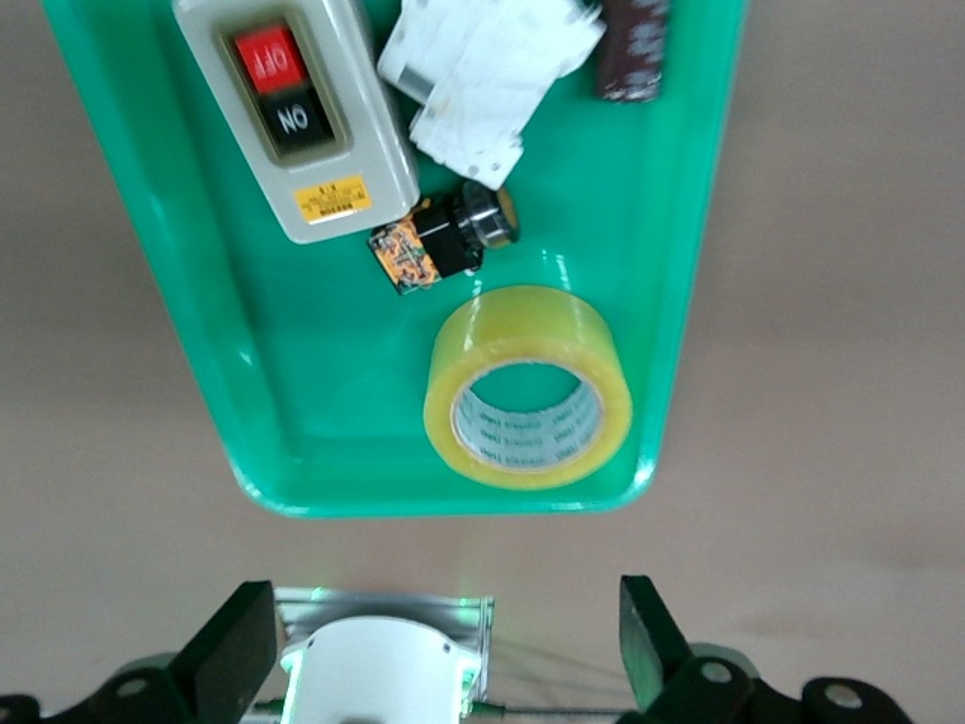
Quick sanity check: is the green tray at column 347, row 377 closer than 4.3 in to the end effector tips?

No.

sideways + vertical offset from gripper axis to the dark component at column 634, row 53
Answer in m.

The alignment correction needed for the dark component at column 634, row 53 in the gripper's own frame is 0.068 m right and 0.180 m up.

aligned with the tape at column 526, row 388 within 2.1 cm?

No.

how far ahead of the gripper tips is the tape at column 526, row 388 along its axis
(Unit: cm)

Close to 20.4 cm.

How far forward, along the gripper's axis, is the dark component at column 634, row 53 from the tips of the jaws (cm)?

Approx. 8.0 cm.

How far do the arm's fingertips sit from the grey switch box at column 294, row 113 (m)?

Around 0.177 m to the grey switch box at column 294, row 113.

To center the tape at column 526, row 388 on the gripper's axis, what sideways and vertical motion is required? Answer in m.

To line the gripper up with the tape at column 526, row 388 in its own frame, it should move 0.035 m right and 0.032 m up.

